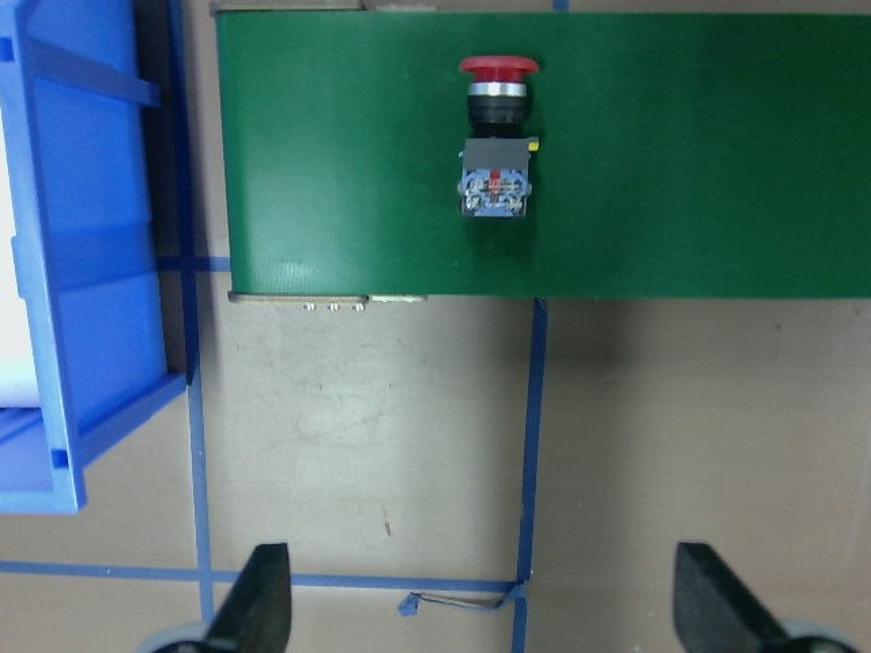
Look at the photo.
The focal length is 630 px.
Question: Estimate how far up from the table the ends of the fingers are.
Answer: 11.0 inches

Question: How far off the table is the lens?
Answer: 16.7 inches

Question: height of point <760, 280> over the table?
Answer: 2.7 inches

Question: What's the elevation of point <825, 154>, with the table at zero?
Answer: 2.7 inches

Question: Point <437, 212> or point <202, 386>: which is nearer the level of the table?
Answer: point <202, 386>

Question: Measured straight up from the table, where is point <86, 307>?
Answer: 3.7 inches

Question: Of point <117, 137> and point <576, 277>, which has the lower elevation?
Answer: point <117, 137>

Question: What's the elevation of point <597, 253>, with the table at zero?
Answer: 2.7 inches

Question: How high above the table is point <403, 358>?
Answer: 0.0 inches

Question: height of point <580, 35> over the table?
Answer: 2.7 inches

